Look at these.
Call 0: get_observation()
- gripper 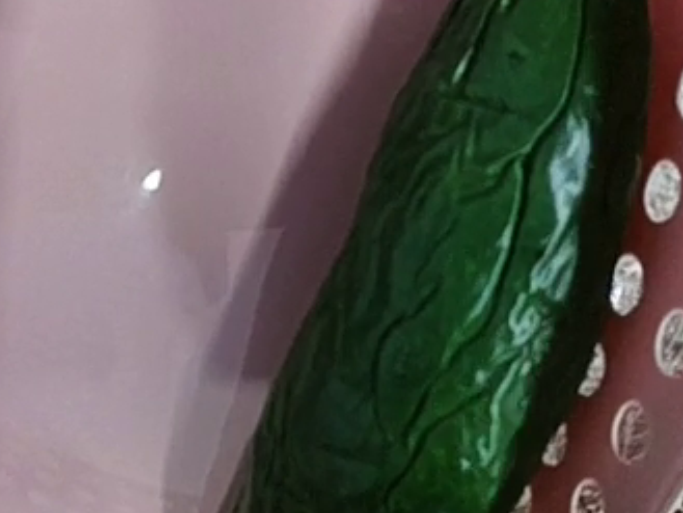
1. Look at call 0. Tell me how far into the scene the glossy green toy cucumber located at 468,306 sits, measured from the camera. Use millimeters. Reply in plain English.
Looks like 80 mm.
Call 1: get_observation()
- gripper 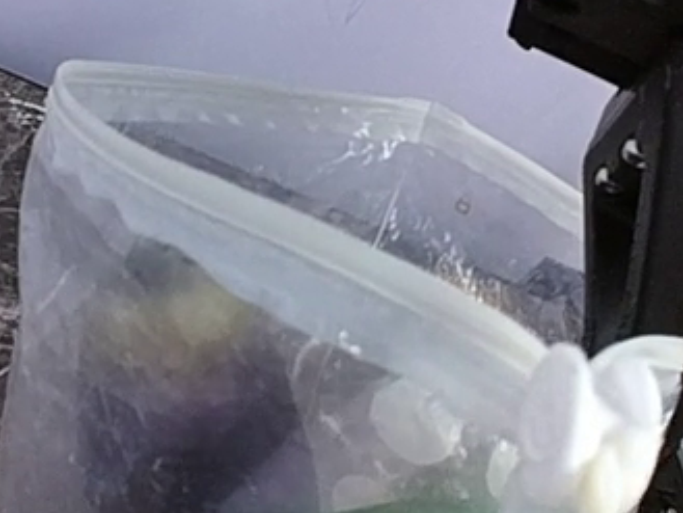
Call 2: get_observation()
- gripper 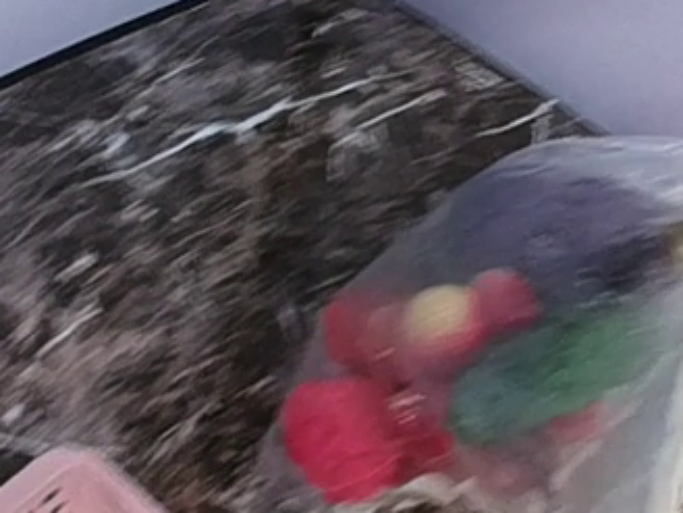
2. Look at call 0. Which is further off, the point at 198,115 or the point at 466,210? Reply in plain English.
That's the point at 198,115.
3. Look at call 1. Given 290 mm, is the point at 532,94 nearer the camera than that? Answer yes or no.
no
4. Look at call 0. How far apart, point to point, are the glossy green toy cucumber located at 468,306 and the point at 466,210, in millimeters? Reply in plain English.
It's about 11 mm.
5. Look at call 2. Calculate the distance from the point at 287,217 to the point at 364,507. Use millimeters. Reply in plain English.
Close to 200 mm.
